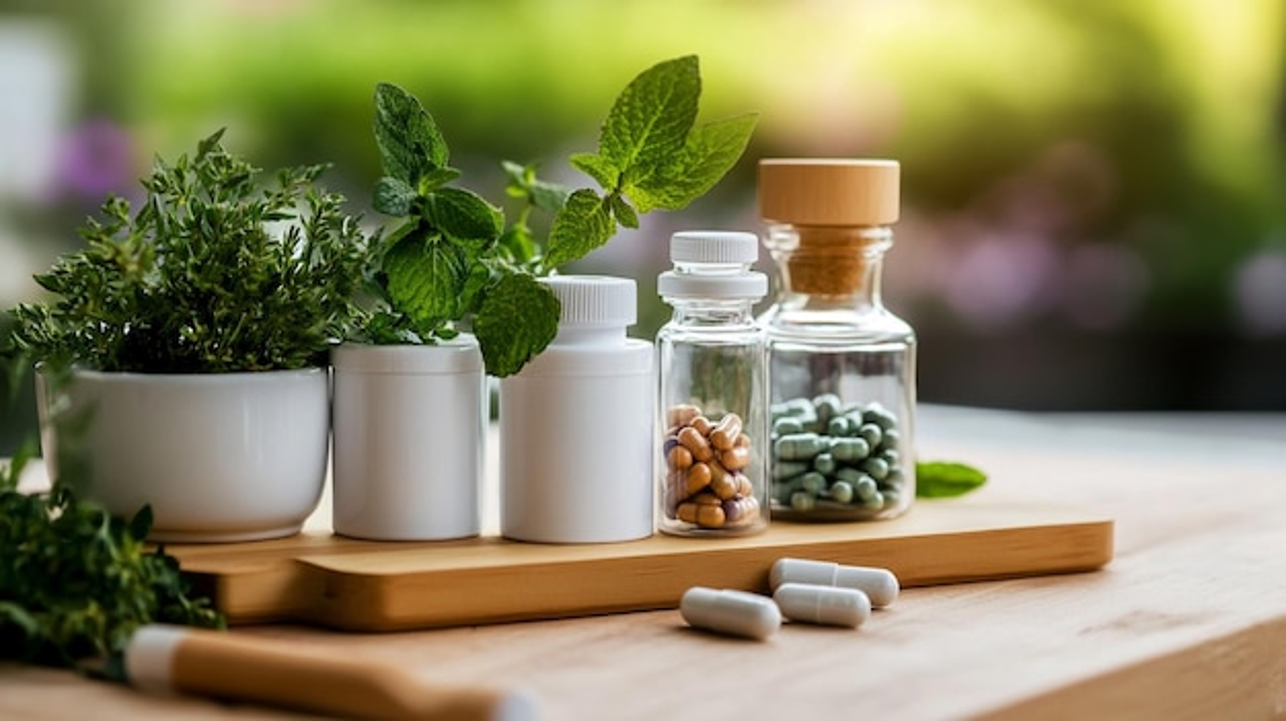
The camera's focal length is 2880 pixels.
sensor-to-white ceramic pot located at x=196, y=448 distance	86cm.
farther from viewpoint the spot at pixel x=387, y=582 vs the glass jar with cork stopper located at x=837, y=344	The glass jar with cork stopper located at x=837, y=344.
the cork stopper located at x=828, y=192 distance from lens	94cm.
lens-to-second white plastic bottle located at x=580, y=424 distance	88cm.
the spot at pixel x=800, y=524 z-depth	94cm.
depth at the spot at pixel x=685, y=502	91cm.
spatial distance the white ceramic pot located at x=196, y=448 to the glass jar with cork stopper located at x=837, y=344	23cm.
est. distance the second white plastic bottle located at x=580, y=424 to the cork stopper located at x=828, y=192	12cm.
